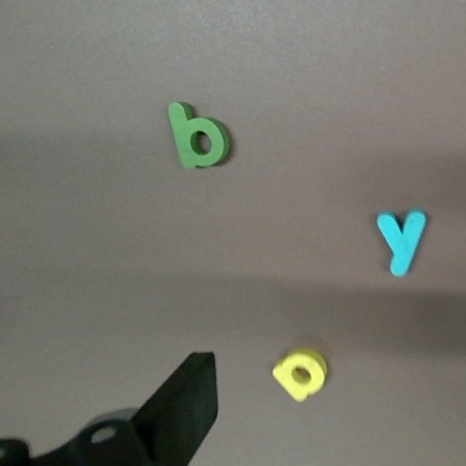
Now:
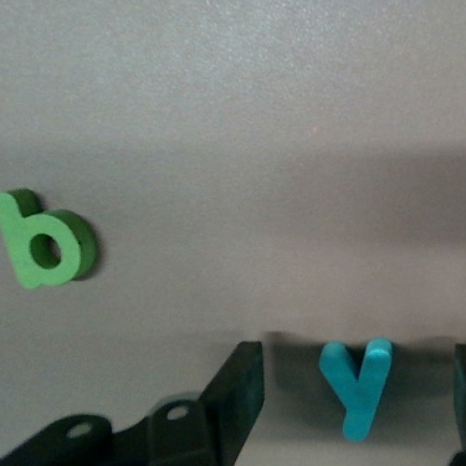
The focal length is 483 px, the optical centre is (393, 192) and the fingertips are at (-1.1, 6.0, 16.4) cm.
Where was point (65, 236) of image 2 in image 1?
[214, 133]
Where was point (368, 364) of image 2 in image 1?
[409, 222]
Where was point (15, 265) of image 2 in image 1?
[179, 151]
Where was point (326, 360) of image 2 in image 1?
[382, 219]
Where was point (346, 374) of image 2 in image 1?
[394, 229]
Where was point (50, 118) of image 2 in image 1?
[204, 55]
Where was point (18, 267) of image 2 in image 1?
[181, 153]
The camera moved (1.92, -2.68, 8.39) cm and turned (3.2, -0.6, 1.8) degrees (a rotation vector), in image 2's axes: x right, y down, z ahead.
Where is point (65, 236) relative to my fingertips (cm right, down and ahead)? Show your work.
In image 1: (214, 133)
Lens distortion: small
With the camera's turn undone = (214, 133) rotated by (-3.2, 0.6, -1.8) degrees = (219, 166)
Shift in x = 219 - 65 = 154 px
Pixels from centre = 219 - 393 = -174 px
Depth = (focal length * move right - pixels from centre * move ahead) / shift = (483 * 1.92 - (-174) * 8.39) / 154 = (927.36 - (-1459.86)) / 154 = 2387.22 / 154 = 15.5 cm
Right of the camera ~ -10.7 cm
Down from the camera ~ 1.5 cm
From the fingertips = (right, down, depth) - fingertips = (-10.7, 1.5, 15.5) - (-1.1, 6.0, 16.4) = (-9.6, -4.5, -0.9) cm
Would closing now pinch that exact spot? no
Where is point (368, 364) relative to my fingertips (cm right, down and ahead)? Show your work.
In image 1: (409, 222)
Lens distortion: small
With the camera's turn undone = (409, 222) rotated by (-3.2, 0.6, -1.8) degrees = (416, 249)
Shift in y = 249 - 364 = -115 px
Pixels from centre = 249 - 192 = 57 px
Depth = (focal length * move down - pixels from centre * move ahead) / shift = (483 * (-2.68) - 57 * 8.39) / (-115) = (-1294.44 - 478.23) / (-115) = -1772.67 / (-115) = 15.4 cm
Right of the camera = (x - centre x) * depth / focal length = (368 - 393) * 15.4 / 483 = -0.8 cm
Down from the camera = (y - centre y) * depth / focal length = (364 - 192) * 15.4 / 483 = 5.5 cm
From the fingertips = (right, down, depth) - fingertips = (-0.8, 5.5, 15.4) - (-1.1, 6.0, 16.4) = (0.3, -0.5, -1.0) cm
Would closing now pinch that exact spot? yes
